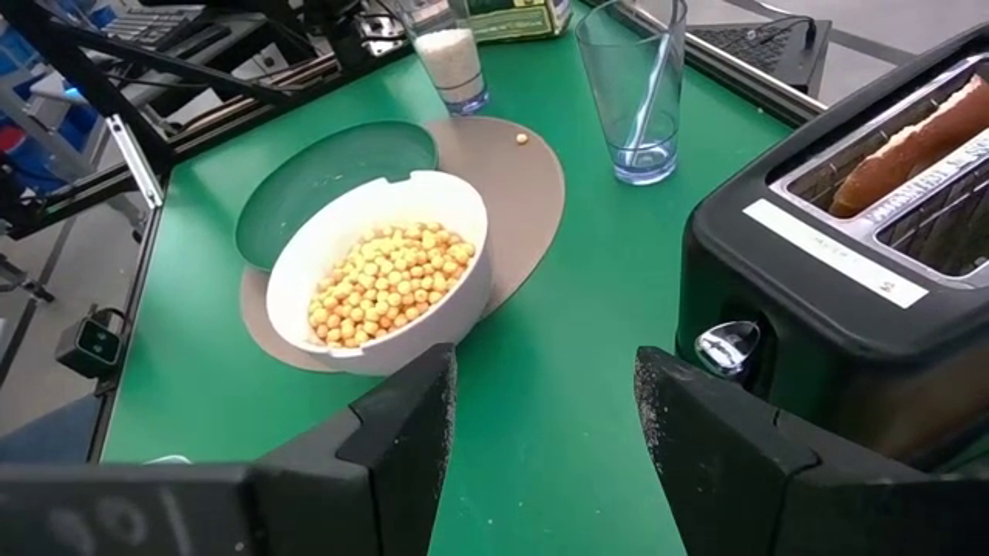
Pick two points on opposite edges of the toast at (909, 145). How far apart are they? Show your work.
Actual span ≈ 2.1 cm
Edges: (899, 131), (925, 167)
Span in the image = √((925 − 899)² + (167 − 131)²) = 44 px
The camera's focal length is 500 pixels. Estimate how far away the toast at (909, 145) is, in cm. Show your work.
Distance = focal length × actual span ÷ span in the image = 500 × 2.1 ÷ 44 = 23.9 cm
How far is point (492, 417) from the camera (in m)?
0.375
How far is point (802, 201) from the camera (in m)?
0.222
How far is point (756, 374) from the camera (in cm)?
23.6
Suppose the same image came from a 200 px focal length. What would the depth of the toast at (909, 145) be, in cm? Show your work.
Distance = focal length × actual span ÷ span in the image = 200 × 2.1 ÷ 44 = 9.5 cm
